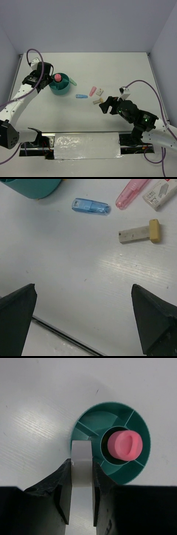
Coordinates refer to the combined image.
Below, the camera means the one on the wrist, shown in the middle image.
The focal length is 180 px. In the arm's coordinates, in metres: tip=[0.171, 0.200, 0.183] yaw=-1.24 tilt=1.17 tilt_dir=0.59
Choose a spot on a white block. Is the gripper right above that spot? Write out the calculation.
White block: pixel (162, 192)
Where the gripper would land: (142, 298)
Error right in the picture ≈ 0.046 m
Error up in the picture ≈ 0.164 m
Picture right, in the arm's axes = (cos(yaw), sin(yaw)) = (cos(-1.24), sin(-1.24)) = (0.325, -0.946)
Picture up, in the arm's axes = (-sin(yaw), cos(yaw)) = (0.946, 0.325)
Move = error right × picture right + error up × picture up = 0.046 × (0.325, -0.946) + 0.164 × (0.946, 0.325) = (0.170, 0.010) m
Goal = tip + move = (0.171, 0.200) + (0.170, 0.010) = (0.341, 0.210) m
Length of the move = √(0.170² + 0.010²) = 0.170 m
Lined up (within 0.02 m)? 0.170 ≥ 0.02, so no
